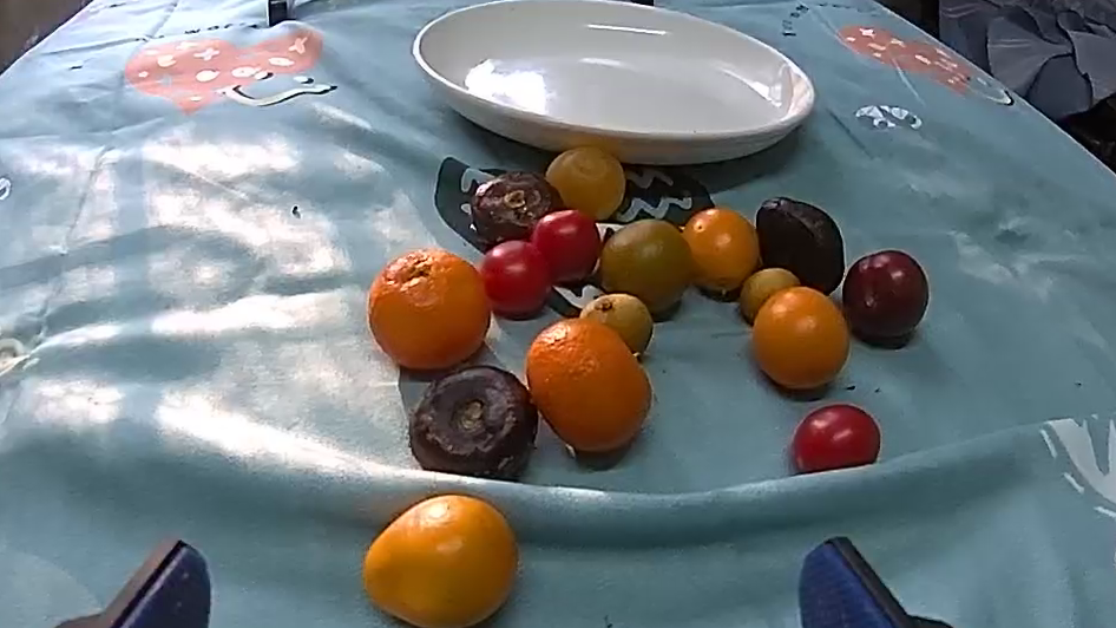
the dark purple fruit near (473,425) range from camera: 232 millimetres
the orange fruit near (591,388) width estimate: 34 millimetres
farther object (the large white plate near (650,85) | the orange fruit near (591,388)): the large white plate
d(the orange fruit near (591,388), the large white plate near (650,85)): 314 millimetres
